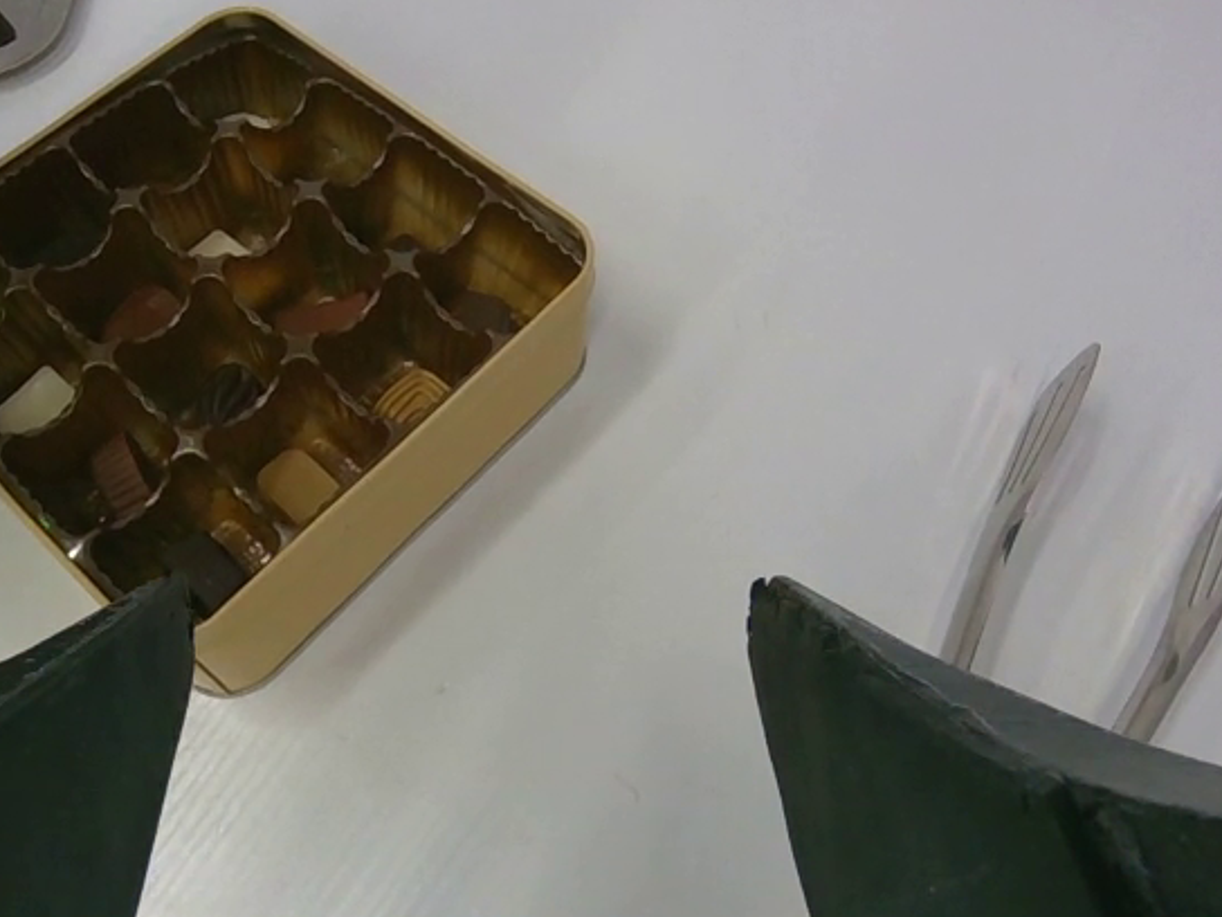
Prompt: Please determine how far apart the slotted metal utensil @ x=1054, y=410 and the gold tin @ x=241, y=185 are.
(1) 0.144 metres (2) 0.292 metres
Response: 2

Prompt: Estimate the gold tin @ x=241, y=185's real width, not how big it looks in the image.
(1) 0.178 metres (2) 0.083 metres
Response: 1

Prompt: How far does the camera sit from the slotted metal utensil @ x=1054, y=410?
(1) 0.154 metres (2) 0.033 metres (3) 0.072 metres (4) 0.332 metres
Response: 4

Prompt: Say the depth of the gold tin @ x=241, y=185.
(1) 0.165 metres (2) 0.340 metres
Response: 2

